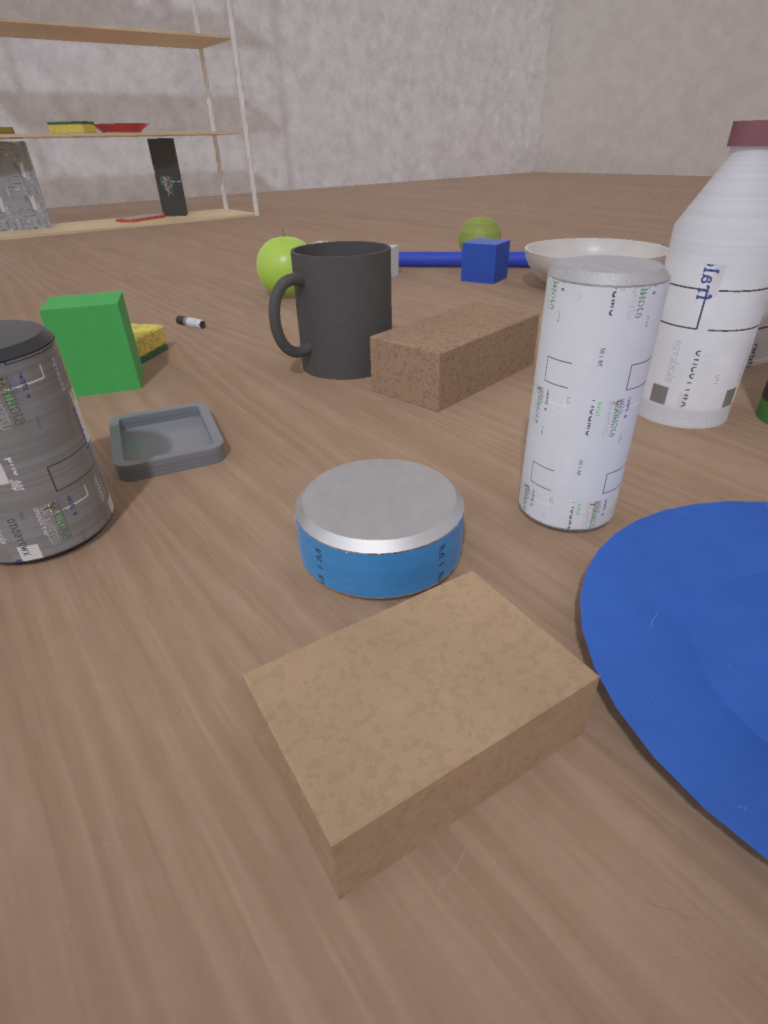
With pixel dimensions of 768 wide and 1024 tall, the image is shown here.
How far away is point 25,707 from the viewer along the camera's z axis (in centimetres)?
22.0

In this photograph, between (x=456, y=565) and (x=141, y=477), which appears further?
(x=141, y=477)

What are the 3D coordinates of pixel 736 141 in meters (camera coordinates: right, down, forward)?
(0.215, -0.226, 0.340)

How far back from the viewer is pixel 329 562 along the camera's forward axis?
0.848 ft

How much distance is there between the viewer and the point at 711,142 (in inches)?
109.25

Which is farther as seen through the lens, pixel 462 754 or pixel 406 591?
pixel 406 591

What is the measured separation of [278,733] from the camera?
0.561 feet

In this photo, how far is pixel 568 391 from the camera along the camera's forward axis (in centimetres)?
26.5

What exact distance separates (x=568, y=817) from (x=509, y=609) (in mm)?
71

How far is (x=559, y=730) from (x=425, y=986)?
83 mm

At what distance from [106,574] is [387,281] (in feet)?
1.137

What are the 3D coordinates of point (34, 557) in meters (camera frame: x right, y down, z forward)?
(-0.182, 0.024, 0.291)

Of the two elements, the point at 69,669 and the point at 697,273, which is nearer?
the point at 69,669

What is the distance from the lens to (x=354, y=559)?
0.251 m

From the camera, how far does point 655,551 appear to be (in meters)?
0.274

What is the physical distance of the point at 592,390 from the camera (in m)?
0.260

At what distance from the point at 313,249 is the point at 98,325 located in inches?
8.00
